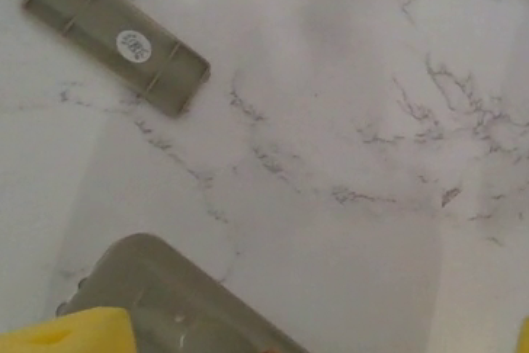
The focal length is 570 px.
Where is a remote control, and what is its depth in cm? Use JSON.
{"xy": [175, 305], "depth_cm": 15.0}
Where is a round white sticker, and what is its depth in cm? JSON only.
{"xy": [132, 42], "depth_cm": 17.8}
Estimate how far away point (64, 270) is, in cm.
15.6
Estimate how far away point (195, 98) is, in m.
0.189
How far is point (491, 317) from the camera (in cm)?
24.8
